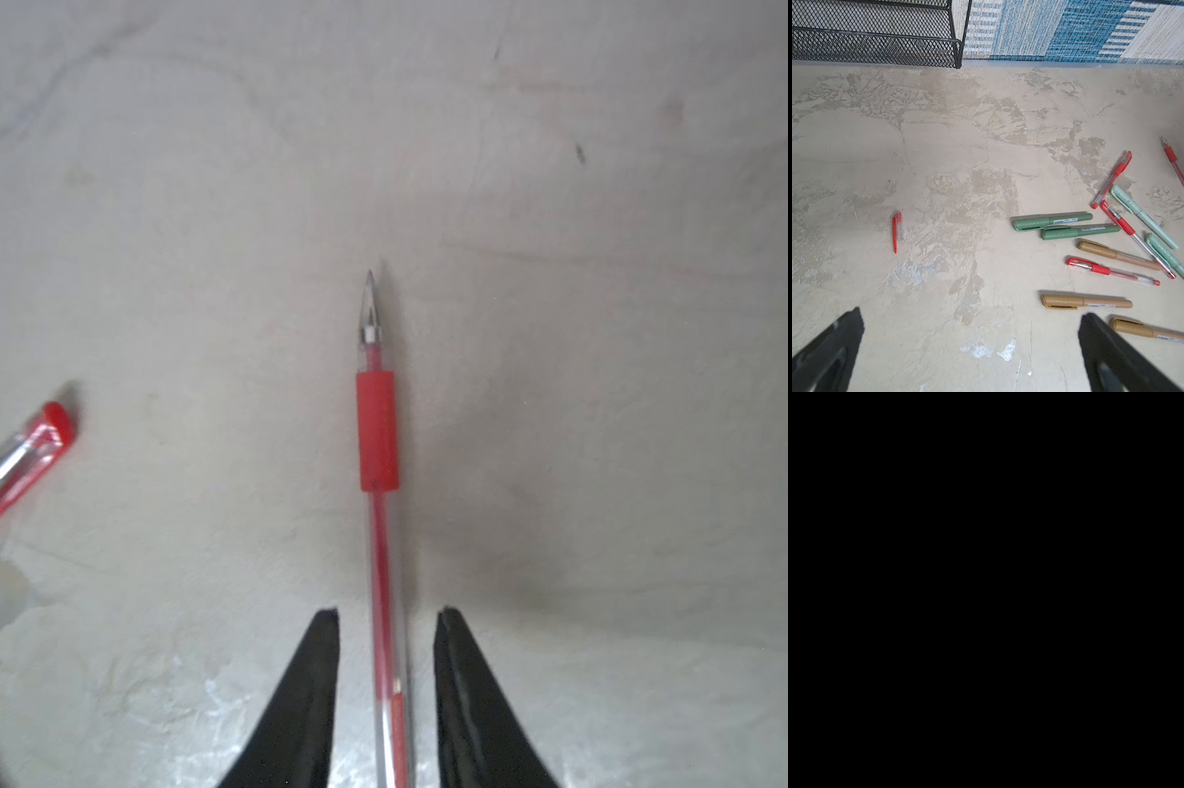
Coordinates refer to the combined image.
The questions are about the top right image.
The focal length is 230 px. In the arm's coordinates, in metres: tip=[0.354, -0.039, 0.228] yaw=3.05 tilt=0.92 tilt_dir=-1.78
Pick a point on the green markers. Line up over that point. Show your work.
Green markers: at (1052, 221)
Going straight down, the gripper lands at: (941, 317)
Offset right in the picture ≈ 0.161 m
Offset up in the picture ≈ 0.120 m
Picture right, in the arm's axes = (cos(yaw), sin(yaw)) = (cos(3.05), sin(3.05)) = (-0.996, 0.091)
Picture up, in the arm's axes = (-sin(yaw), cos(yaw)) = (-0.091, -0.996)
Move = offset right * picture right + offset up * picture up = 0.161 * (-0.996, 0.091) + 0.120 * (-0.091, -0.996) = (-0.171, -0.105) m
Target = tip + move = (0.354, -0.039) + (-0.171, -0.105) = (0.183, -0.144) m
Distance to move = sqrt((-0.171)^2 + (-0.105)^2) = 0.201 m
Already lined up (within 0.02 m)? 0.201 >= 0.02, so no
